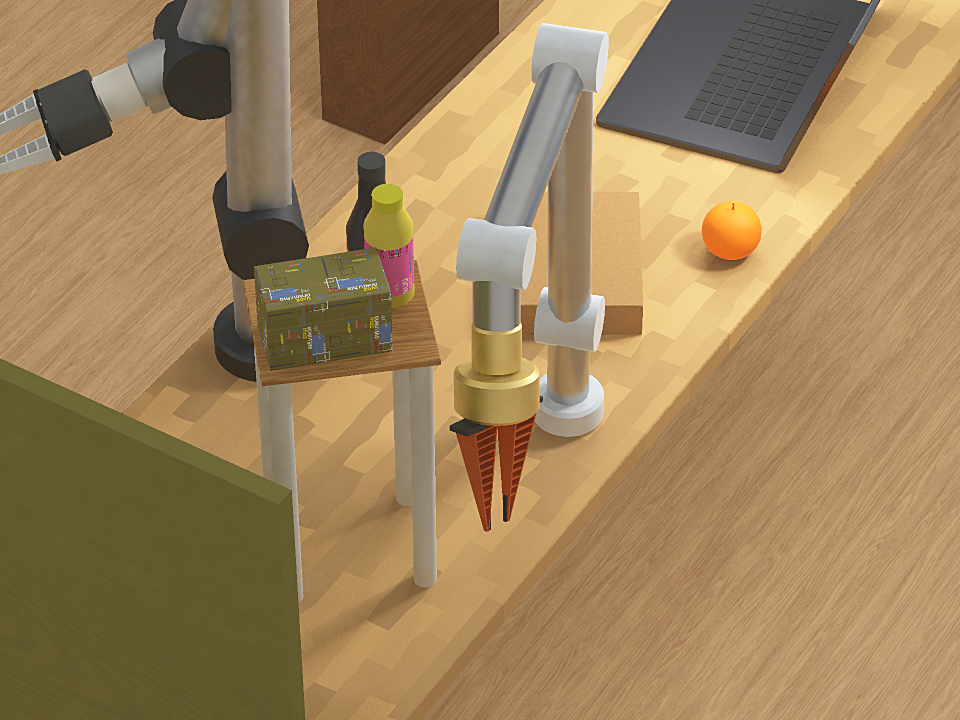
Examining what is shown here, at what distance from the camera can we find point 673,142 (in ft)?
12.47

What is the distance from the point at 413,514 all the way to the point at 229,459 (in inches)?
11.37

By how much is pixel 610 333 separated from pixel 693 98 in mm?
426

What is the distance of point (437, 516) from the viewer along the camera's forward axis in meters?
3.35

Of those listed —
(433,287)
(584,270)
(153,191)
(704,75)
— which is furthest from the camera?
(153,191)

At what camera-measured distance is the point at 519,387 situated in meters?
3.03

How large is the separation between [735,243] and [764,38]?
0.43 m

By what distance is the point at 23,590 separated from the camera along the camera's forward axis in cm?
300.8

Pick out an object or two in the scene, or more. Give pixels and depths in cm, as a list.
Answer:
- box [323, 308]: 301.4 cm
- laptop [736, 76]: 388.6 cm

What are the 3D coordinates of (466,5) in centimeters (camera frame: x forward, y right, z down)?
(520.1, -2.2, -57.7)

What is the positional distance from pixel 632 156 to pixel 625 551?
2.780 ft

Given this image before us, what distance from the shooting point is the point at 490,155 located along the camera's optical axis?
379.6 cm

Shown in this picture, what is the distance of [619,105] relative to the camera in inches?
151.42

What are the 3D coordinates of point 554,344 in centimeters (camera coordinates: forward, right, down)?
(337.2, 7.9, -1.6)

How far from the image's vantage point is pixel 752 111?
3.83 metres

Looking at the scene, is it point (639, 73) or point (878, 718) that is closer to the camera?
point (639, 73)

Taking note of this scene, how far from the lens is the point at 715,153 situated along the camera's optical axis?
378.6 cm

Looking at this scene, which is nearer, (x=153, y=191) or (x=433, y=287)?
(x=433, y=287)
